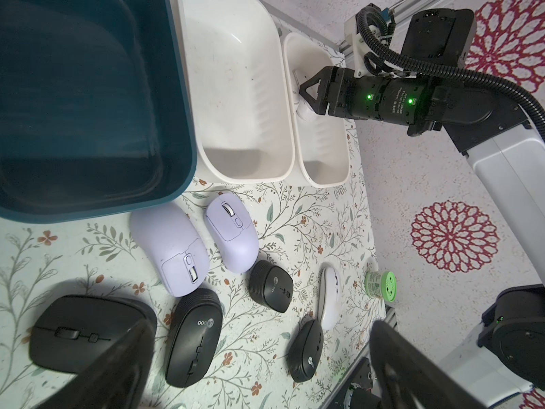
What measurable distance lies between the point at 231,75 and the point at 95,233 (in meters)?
0.277

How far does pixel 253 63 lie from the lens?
14.65 inches

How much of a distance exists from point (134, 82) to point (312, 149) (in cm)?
32.7

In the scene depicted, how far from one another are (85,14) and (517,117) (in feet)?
1.500

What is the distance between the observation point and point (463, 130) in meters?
0.266

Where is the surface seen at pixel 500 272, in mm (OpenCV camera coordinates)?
(535, 149, 556)

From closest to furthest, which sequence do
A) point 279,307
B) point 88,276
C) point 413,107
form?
point 88,276, point 413,107, point 279,307

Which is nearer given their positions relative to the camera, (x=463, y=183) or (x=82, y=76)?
(x=82, y=76)

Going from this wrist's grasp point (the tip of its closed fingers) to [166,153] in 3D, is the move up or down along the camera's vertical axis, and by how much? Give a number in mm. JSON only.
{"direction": "up", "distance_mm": 106}

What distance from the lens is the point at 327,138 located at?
495mm

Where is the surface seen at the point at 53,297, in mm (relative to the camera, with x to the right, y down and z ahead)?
(-197, 78, 198)

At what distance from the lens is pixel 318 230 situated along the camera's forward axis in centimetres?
48.9

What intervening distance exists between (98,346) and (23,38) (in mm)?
271

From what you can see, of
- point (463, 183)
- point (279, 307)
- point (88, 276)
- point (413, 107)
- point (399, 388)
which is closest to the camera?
point (399, 388)

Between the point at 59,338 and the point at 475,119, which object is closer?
the point at 59,338

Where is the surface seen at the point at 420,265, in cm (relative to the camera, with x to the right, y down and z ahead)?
(41.7, 16.1, 66.3)

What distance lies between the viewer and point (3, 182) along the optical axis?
183 millimetres

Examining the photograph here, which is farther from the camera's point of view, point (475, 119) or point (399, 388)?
point (475, 119)

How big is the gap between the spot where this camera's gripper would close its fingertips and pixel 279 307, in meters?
0.283

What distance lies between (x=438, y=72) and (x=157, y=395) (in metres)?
0.460

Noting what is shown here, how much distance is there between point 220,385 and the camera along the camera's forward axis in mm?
301

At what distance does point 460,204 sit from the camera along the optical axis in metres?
0.584

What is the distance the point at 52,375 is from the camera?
19.0 centimetres

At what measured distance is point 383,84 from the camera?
0.326 metres

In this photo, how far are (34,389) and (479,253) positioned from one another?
0.805 meters

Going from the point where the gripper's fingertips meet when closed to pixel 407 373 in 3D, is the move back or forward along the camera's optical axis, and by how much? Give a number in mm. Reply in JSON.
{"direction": "back", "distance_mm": 22}

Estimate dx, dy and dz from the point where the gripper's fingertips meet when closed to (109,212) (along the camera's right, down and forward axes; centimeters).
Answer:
(-13.0, -4.3, 8.7)
